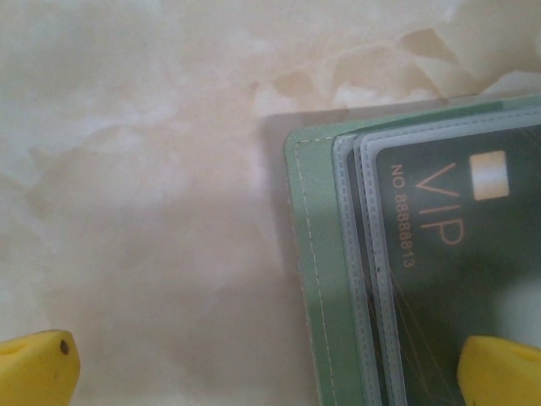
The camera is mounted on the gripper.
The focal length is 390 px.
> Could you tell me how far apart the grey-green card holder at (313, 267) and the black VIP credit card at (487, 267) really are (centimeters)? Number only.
4.2
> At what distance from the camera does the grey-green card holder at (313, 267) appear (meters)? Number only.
0.095
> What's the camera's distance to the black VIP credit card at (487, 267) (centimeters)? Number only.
9.3
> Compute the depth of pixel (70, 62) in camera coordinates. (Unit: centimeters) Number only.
10.5
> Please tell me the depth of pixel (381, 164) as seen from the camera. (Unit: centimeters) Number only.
9.2
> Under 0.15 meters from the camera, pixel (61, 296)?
Yes.
